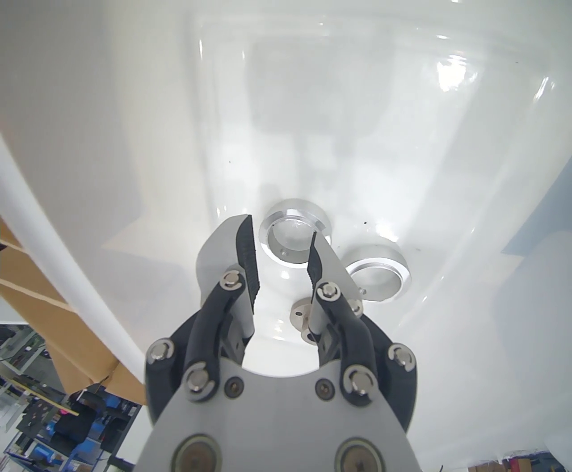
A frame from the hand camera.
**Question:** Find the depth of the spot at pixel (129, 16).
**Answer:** about 10.2 cm

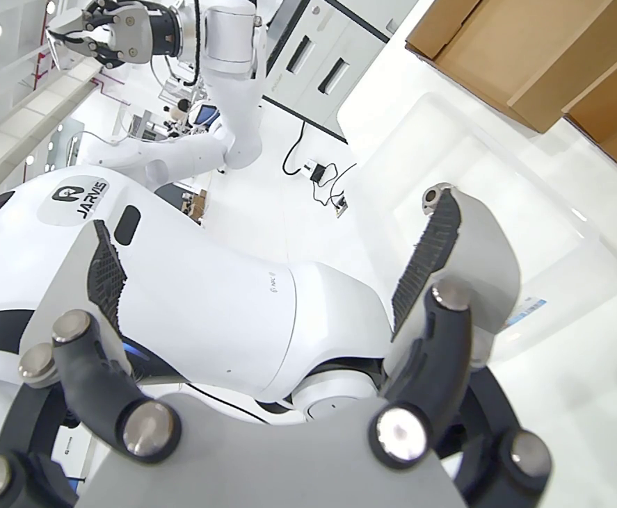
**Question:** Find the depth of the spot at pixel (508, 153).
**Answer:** about 42.0 cm

